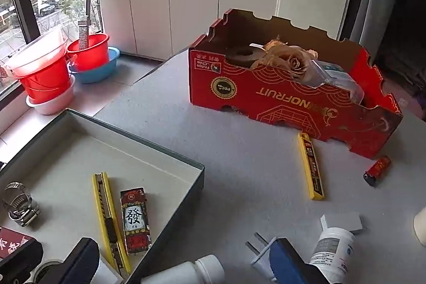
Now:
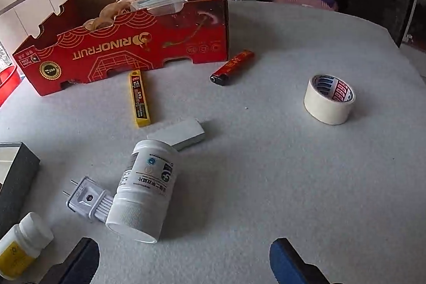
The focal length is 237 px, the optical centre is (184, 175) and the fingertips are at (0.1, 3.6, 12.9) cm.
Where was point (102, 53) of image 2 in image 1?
[287, 104]
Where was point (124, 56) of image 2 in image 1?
[304, 117]
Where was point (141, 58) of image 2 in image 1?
[316, 126]
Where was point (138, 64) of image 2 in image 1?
[309, 129]
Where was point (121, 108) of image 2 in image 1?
[290, 169]
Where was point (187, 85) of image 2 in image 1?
[343, 170]
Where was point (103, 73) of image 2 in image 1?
[274, 119]
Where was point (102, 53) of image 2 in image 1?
[288, 104]
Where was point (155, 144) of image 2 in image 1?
[349, 235]
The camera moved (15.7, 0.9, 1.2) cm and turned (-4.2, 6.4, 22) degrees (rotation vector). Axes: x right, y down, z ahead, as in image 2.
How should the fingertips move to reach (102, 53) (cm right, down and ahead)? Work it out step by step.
In image 1: (287, 104)
Lens distortion: too large to triangulate
Estimated depth ≈ 25.7 cm
Right of the camera ≈ -10.4 cm
Down from the camera ≈ -15.2 cm
Offset = (right, down, depth) - fingertips = (-10.4, -15.2, 25.7) - (0.1, 3.6, 12.9) = (-10.5, -18.8, 12.8) cm
Would the fingertips close on that exact spot? no
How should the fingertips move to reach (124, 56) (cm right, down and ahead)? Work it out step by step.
In image 1: (304, 117)
Lens distortion: too large to triangulate
Estimated depth ≈ 26.5 cm
Right of the camera ≈ -7.6 cm
Down from the camera ≈ -15.0 cm
Offset = (right, down, depth) - fingertips = (-7.6, -15.0, 26.5) - (0.1, 3.6, 12.9) = (-7.7, -18.6, 13.6) cm
Would the fingertips close on that exact spot? no
